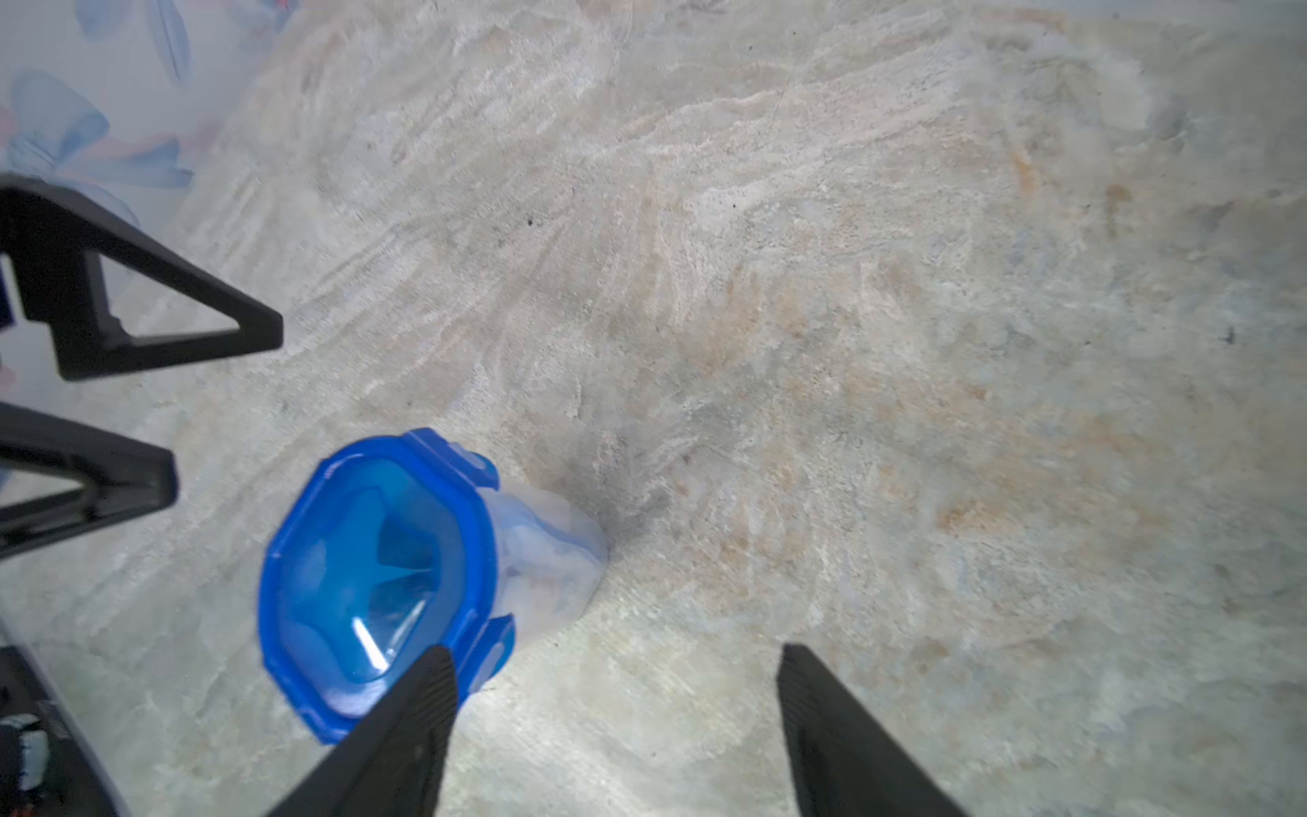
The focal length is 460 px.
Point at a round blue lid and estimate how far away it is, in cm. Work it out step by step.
Pixel: (378, 566)
Opposite edges: (260, 642), (485, 508)
Size in the image = sqrt((485 - 260)^2 + (642 - 508)^2) = 262 px
True size: about 8.4 cm
Distance from the camera = focal length * true size / size in the image = 460 * 8.4 / 262 = 14.7 cm
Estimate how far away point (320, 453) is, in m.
0.345
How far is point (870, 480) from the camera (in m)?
0.248
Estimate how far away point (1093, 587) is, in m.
0.214
